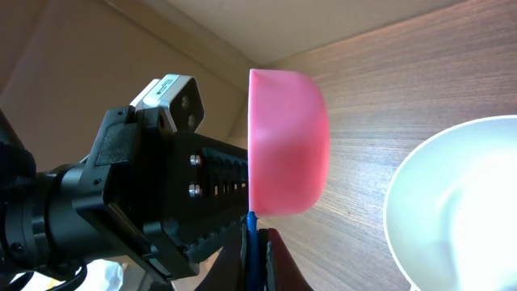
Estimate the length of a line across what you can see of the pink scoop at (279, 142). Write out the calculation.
Actual size ≈ 2.9 cm
Endpoints: (248, 142), (329, 142)
Size in pixels = 329 - 248 = 81 px
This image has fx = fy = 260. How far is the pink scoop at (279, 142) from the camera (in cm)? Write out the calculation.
Depth = focal length × actual size / size in pixels = 260 × 2.9 / 81 = 9.3 cm
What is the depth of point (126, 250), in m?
0.12
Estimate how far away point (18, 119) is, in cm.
64.0
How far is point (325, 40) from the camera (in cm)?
65.4
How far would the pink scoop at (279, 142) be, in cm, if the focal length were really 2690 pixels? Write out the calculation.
Depth = focal length × actual size / size in pixels = 2690 × 2.9 / 81 = 96.3 cm
